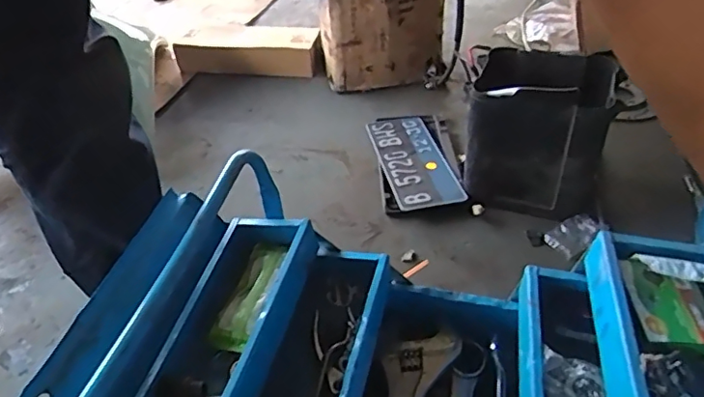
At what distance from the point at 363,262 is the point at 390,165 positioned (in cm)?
37.2

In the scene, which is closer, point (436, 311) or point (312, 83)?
point (436, 311)

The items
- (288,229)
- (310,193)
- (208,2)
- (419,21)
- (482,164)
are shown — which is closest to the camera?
(288,229)

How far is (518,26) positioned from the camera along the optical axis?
1.389 metres

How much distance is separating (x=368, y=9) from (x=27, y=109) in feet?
2.490

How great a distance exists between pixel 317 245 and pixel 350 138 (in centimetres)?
47.9

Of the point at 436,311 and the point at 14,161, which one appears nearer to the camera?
the point at 14,161

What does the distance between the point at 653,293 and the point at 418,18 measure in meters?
0.837

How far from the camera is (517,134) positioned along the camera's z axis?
80.2 centimetres

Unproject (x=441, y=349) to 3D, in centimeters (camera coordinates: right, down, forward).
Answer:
(10.1, 17.0, 61.9)

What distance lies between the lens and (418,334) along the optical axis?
0.642 metres

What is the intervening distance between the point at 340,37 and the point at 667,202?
0.670 m

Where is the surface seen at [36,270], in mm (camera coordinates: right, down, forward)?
(-509, 117, 856)

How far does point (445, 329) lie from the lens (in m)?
0.642

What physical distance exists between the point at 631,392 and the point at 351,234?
1.689 feet

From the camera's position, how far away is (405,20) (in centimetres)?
114.0

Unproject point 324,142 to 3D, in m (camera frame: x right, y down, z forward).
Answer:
(-0.054, -0.111, 1.077)

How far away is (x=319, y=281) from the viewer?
652 millimetres

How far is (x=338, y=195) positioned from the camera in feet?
3.119

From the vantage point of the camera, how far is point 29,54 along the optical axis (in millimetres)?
444

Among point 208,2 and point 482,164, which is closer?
point 482,164

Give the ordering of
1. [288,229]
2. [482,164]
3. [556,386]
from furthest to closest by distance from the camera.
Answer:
[482,164]
[288,229]
[556,386]

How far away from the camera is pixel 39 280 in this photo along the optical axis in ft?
2.762
